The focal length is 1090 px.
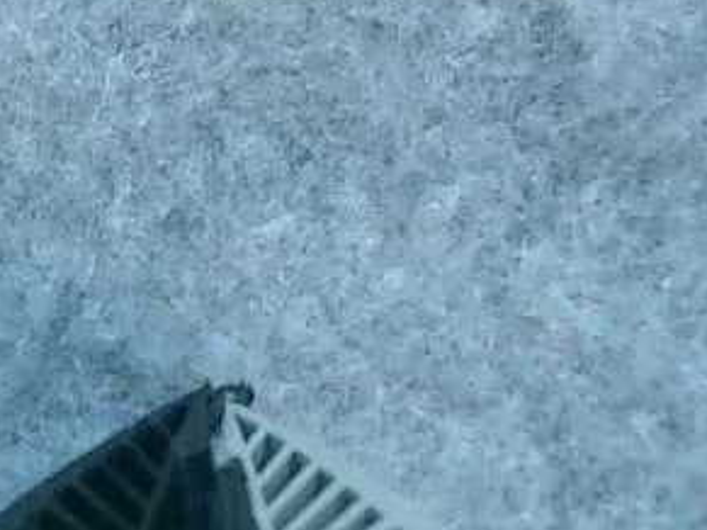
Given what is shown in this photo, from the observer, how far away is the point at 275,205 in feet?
0.456

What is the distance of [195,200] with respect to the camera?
13.9cm

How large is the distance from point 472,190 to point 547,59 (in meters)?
0.019

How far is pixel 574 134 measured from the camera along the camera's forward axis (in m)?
0.140

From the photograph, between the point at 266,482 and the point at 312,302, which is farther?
the point at 312,302

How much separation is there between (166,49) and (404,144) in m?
0.033

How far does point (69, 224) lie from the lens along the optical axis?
0.139m

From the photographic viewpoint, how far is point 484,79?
140 millimetres

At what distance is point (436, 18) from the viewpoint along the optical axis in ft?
0.463

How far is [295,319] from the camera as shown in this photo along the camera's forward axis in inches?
5.42

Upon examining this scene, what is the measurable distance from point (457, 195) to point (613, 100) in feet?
0.073

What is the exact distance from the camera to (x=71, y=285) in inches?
5.44

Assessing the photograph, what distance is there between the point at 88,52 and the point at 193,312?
0.121 ft

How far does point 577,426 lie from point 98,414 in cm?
5.9

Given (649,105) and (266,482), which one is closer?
(266,482)

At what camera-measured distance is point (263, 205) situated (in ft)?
0.456

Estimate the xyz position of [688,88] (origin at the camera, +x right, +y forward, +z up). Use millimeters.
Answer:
(41, 140, 22)

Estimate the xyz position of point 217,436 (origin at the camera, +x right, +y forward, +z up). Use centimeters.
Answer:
(-1.5, 12.4, -2.0)

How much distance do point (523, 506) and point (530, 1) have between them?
6.3cm

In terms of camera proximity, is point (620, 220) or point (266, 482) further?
point (620, 220)

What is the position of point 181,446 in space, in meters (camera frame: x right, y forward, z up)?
(-0.018, 0.117, -0.019)
